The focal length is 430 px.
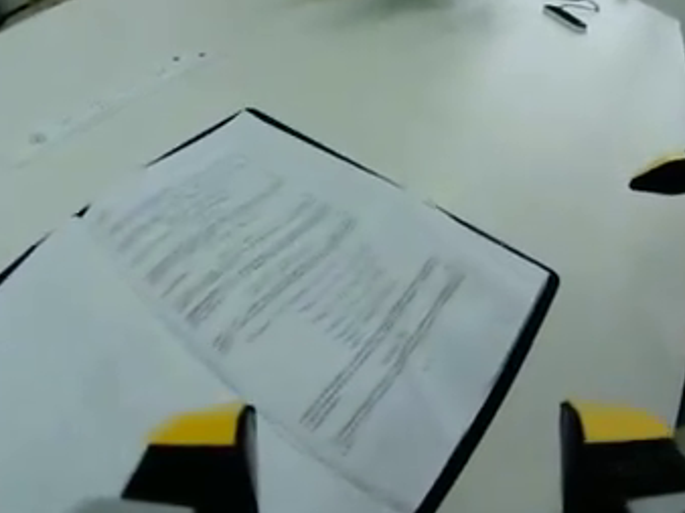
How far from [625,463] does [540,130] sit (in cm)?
41.9

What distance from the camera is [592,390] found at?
0.741 feet

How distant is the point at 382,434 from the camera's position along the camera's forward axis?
0.203 meters

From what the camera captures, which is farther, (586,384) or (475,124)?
(475,124)

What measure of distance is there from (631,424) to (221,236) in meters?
0.259

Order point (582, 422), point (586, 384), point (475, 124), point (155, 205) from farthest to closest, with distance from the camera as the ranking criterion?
point (475, 124) > point (155, 205) > point (586, 384) > point (582, 422)

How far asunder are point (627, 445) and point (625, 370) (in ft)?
0.686

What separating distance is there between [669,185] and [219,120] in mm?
383

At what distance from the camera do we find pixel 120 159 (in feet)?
1.132

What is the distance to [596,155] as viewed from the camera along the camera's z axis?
1.278 feet

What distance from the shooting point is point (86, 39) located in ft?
1.737

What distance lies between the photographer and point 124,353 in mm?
225

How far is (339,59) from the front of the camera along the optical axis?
1.579ft

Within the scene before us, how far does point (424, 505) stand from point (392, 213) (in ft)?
0.640

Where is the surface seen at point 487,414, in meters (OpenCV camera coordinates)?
(0.078, 0.091, 0.220)

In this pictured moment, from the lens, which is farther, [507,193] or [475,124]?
[475,124]

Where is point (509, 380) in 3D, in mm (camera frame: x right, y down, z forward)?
(96, 76, 233)

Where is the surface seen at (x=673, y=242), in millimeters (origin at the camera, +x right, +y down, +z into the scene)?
(305, -6, 311)

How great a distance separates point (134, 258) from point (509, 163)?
324mm

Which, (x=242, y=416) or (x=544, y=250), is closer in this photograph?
(x=242, y=416)

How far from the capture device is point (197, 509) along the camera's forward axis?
2.80 inches

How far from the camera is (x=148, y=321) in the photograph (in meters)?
0.239

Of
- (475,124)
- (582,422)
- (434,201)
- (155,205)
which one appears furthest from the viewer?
(475,124)
